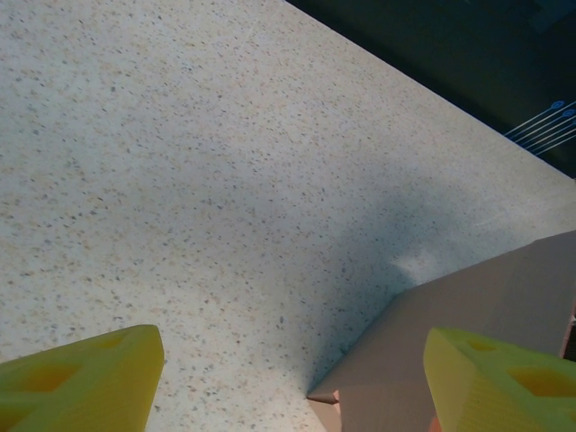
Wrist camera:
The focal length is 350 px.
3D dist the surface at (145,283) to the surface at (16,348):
7.7 cm
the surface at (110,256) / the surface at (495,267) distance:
26.9 cm
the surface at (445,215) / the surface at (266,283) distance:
28.8 cm
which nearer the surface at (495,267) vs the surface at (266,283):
the surface at (495,267)
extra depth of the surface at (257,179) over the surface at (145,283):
8.3 cm
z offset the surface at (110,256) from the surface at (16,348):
4.2 cm
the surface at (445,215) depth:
46.1 cm
